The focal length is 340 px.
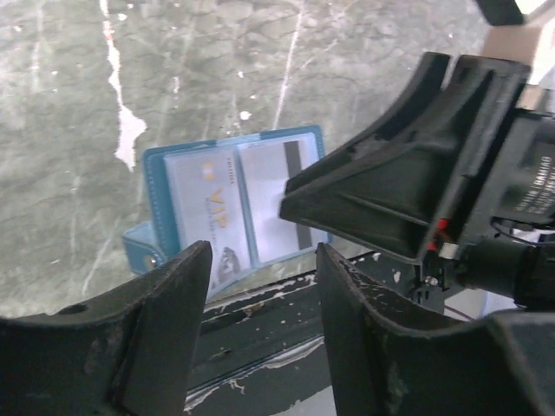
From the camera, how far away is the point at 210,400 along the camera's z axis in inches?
9.99

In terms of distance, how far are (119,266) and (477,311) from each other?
44.5cm

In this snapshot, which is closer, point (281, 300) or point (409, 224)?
point (409, 224)

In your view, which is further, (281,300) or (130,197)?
(281,300)

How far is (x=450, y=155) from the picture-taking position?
15.7 cm

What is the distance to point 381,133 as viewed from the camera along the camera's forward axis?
19.7cm

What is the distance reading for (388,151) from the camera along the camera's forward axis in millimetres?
165

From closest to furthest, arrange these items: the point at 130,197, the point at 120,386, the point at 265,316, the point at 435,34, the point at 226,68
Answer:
the point at 120,386, the point at 130,197, the point at 226,68, the point at 265,316, the point at 435,34

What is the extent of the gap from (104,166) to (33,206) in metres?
0.044

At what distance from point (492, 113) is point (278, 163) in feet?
0.469

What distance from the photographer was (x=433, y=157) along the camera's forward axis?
16.3cm

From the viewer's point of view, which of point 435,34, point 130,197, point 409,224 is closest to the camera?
point 409,224

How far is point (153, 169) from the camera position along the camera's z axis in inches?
8.01

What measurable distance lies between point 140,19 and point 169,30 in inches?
0.71

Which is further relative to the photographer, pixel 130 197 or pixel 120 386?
pixel 130 197

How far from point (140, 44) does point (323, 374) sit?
0.992 feet

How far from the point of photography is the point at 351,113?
0.989ft

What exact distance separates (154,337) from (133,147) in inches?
6.19

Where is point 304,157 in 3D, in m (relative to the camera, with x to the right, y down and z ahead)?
(0.022, -0.041, 0.265)

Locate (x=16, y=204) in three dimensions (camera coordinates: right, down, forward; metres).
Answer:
(-0.144, -0.003, 0.186)

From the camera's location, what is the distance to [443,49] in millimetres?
357

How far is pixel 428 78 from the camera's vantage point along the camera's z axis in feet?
0.606

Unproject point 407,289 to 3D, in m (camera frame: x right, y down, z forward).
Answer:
(0.141, 0.085, 0.366)
